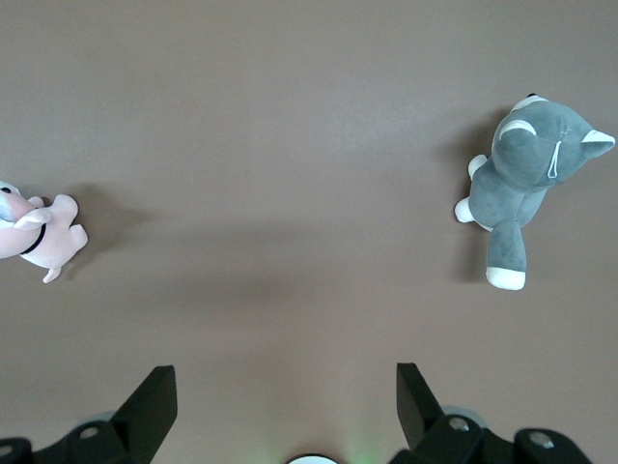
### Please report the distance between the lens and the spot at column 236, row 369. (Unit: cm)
69

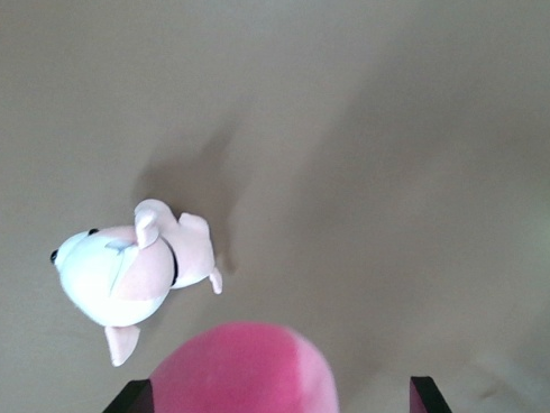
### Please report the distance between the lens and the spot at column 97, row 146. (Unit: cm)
55

